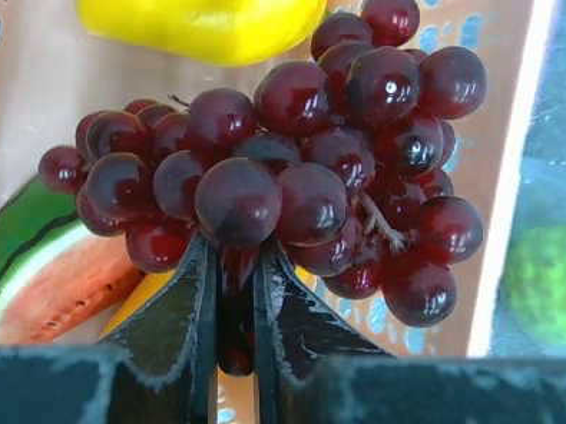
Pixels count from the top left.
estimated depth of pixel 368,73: 13 cm.
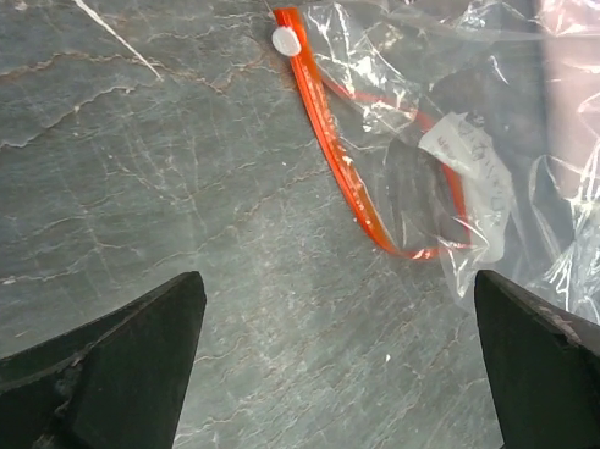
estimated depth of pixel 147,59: 21 cm.
